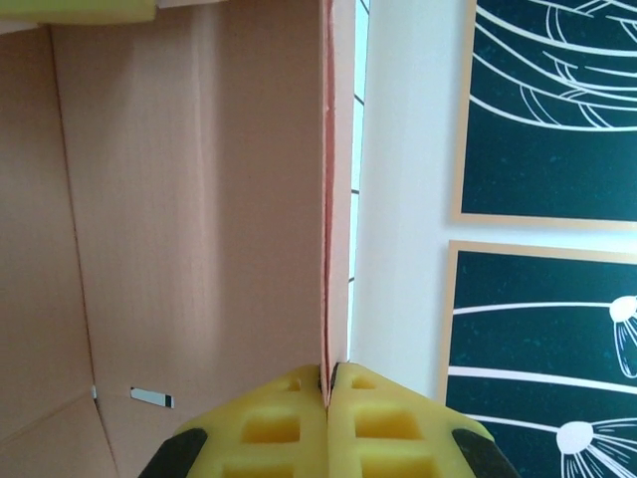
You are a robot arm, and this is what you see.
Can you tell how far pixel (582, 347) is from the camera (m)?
about 0.41 metres

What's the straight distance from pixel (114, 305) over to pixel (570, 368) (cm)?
about 45 centimetres

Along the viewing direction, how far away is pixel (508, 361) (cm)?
about 44 centimetres

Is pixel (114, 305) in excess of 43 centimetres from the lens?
no

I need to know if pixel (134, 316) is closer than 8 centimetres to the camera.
no

